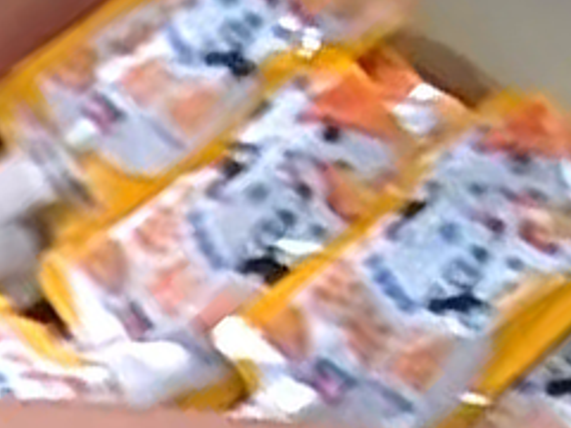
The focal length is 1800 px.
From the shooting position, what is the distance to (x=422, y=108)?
0.489 metres

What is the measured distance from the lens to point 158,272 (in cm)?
47.3

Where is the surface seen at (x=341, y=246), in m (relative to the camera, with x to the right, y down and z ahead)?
(0.014, 0.008, 0.457)

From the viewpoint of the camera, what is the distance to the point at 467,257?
0.436 metres

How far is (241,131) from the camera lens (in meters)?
0.479

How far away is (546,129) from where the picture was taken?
441 millimetres

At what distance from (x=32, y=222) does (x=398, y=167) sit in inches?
4.47

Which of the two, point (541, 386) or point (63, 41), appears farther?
point (63, 41)

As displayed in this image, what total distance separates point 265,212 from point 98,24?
0.309 ft

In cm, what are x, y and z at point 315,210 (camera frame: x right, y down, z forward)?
(0.8, -0.1, 46.3)

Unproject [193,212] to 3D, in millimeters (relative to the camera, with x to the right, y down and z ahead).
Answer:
(-24, 0, 472)

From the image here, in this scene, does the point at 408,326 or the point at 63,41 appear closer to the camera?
the point at 408,326

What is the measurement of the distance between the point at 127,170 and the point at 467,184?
0.101 m

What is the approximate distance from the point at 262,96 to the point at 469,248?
0.262ft

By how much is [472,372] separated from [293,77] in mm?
99

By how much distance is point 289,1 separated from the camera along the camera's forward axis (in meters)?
0.495

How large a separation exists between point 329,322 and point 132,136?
0.089 m

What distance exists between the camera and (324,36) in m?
0.490

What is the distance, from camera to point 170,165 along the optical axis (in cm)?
49.1

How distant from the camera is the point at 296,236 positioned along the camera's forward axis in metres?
0.463
